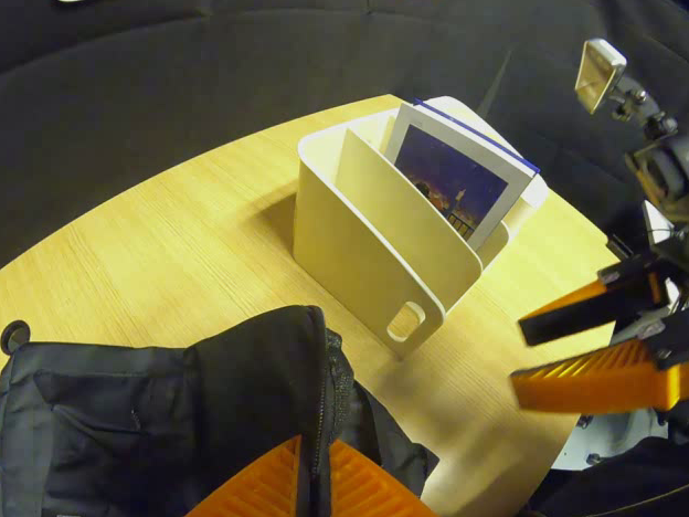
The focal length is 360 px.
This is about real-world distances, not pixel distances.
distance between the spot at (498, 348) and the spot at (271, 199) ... 0.417 m
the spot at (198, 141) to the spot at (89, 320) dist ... 0.363 m
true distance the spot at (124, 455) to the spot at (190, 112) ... 0.507 m
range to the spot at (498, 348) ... 0.448 m
